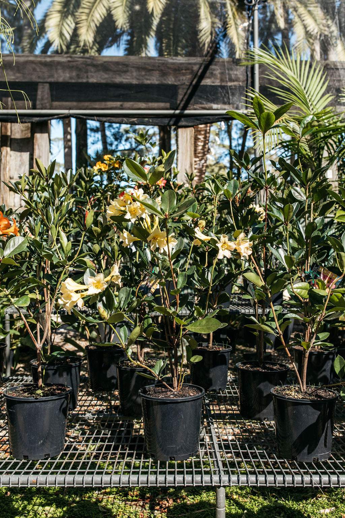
Tell me the distance between the black plant pot rim seen at (33, 399) and the potted plant seen at (171, 304). Answer in feet. Return JSON. -> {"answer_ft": 1.7}
Not the length, the width: how wide is the black plastic nursery pot seen at (171, 425) (feet)? Return JSON. -> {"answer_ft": 0.6}
How long is the potted plant seen at (171, 304), measured along its longest visible side (feet)? Return JSON. -> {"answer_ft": 3.0}
If you measured the black plant pot rim seen at (33, 399) with a tape, what would you get along its longest side (feet)? Return JSON. -> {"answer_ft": 0.7}
